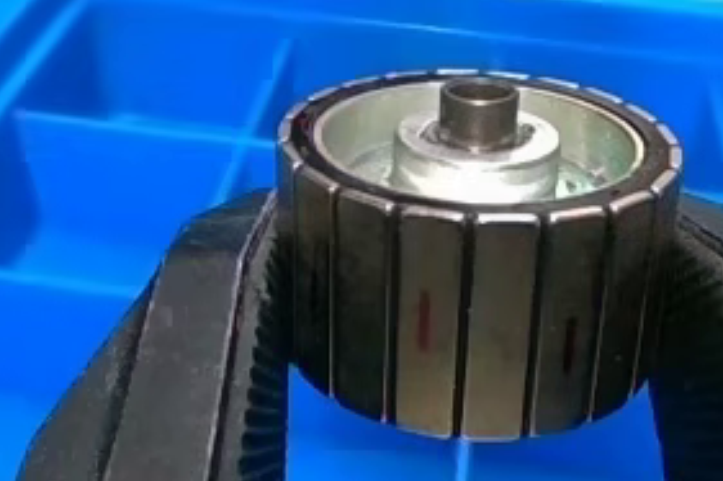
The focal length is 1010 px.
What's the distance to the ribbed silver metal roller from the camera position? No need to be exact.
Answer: approx. 0.08 m
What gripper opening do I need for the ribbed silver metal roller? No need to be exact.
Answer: approx. 0.03 m
